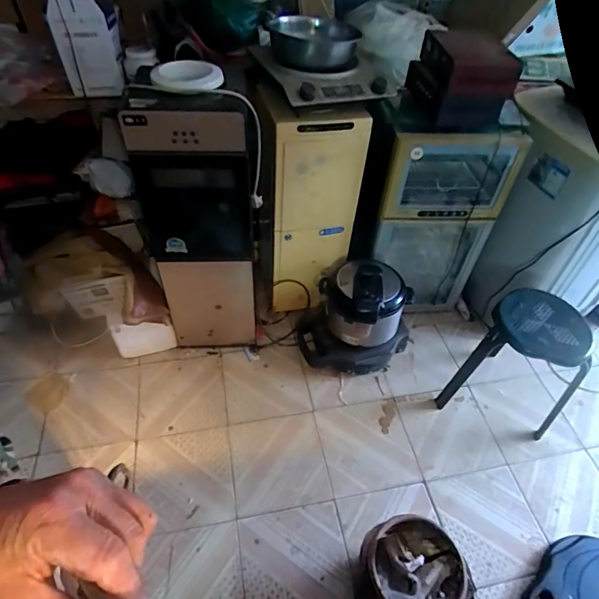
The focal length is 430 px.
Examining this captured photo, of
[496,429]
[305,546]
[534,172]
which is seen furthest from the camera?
[496,429]

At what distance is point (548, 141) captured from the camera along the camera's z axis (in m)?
1.248

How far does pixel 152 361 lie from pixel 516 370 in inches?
54.70

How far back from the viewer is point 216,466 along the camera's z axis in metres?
1.353

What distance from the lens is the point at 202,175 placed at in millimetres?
1119

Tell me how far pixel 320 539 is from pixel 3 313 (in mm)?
1321

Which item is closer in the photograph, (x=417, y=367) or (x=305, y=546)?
(x=305, y=546)

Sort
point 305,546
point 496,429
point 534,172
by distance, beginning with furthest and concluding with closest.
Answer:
point 496,429
point 534,172
point 305,546

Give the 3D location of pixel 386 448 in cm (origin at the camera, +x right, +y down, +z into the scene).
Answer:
(28.3, 48.2, 139.4)

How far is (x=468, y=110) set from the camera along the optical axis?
3.704ft

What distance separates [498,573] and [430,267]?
107.7 cm

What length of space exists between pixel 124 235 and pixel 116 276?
207 mm

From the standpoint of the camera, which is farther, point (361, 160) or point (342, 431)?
point (342, 431)

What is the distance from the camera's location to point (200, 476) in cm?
133.3

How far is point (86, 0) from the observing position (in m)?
1.011

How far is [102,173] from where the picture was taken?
146.1 centimetres

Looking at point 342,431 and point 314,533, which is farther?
point 342,431

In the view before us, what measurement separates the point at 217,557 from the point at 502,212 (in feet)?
4.578

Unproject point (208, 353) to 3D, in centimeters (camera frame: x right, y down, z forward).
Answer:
(-33.7, 20.0, 158.4)

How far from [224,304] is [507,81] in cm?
102.4

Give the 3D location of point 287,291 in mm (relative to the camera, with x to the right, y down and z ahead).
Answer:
(-44, -29, 1597)

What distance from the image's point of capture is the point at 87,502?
25.6 centimetres

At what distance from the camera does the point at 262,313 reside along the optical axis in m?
1.670
